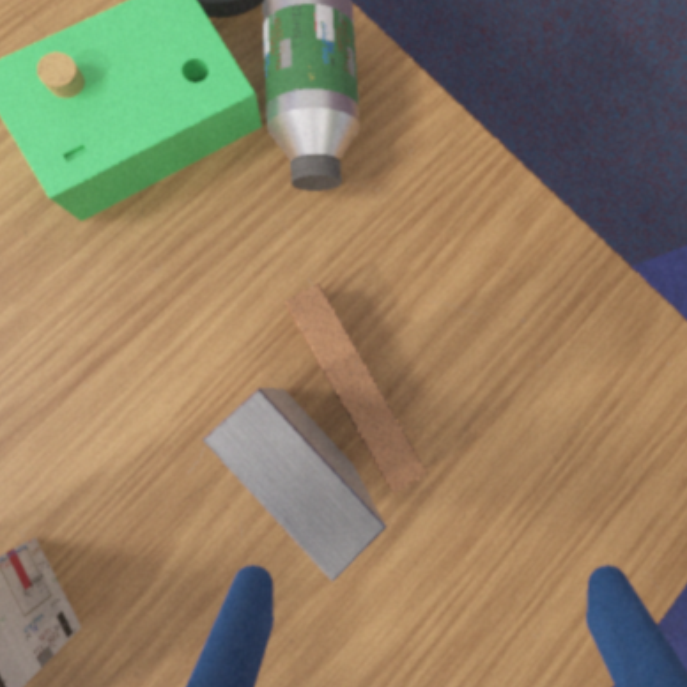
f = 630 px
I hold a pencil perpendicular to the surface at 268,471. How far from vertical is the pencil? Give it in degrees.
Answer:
0°
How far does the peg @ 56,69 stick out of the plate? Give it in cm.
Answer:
1.4 centimeters
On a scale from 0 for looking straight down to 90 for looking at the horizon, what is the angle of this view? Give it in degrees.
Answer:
5°
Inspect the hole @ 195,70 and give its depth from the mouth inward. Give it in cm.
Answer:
2.1 centimeters
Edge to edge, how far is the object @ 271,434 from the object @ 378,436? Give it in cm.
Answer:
1.2 centimeters
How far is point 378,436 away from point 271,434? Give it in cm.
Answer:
15.4 centimeters
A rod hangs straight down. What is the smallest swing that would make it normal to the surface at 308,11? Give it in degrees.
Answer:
1°
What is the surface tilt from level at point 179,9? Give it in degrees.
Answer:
0°
